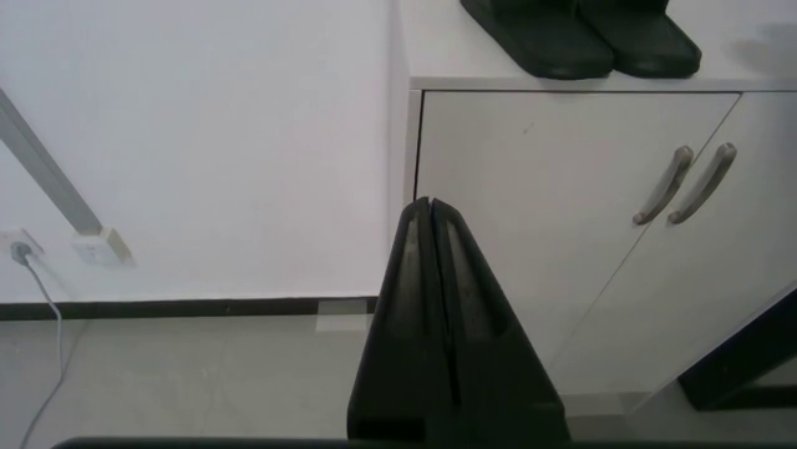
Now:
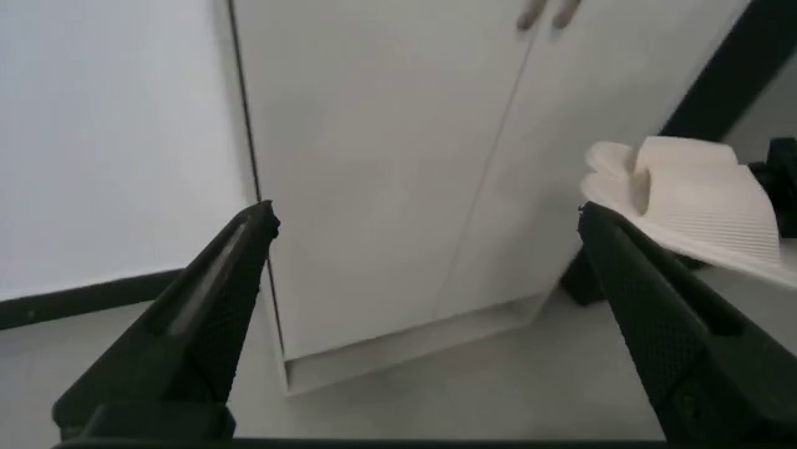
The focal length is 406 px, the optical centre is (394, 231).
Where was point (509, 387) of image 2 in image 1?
out of view
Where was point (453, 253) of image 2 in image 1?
[562, 354]
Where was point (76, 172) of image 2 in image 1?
[280, 226]
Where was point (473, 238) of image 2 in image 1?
[584, 345]
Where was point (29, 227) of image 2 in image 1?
[243, 256]
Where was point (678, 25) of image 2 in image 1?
out of view
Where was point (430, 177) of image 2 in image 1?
[552, 304]
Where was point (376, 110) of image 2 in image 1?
[516, 264]
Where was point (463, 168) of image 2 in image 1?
[583, 300]
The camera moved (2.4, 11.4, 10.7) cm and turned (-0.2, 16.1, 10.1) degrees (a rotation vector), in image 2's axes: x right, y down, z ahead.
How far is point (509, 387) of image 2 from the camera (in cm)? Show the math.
Same point in image 1: out of view, so can't triangulate
Estimated depth ≈ 74.1 cm
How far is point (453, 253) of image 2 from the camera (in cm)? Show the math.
Same point in image 1: (562, 354)
Lens distortion: small
Corrected for the turn = (562, 354) rotated by (0.2, -16.1, -10.1) degrees = (457, 324)
Shift in y = 324 − 253 = 71 px
Pixels from centre = 324 − 231 = 93 px
Depth = (focal length × move down − pixels from centre × move ahead) / shift = (406 × 11.4 − 93 × 10.7) / 71 = (4628.4 − 995.1) / 71 = 3633.3 / 71 = 51.2 cm
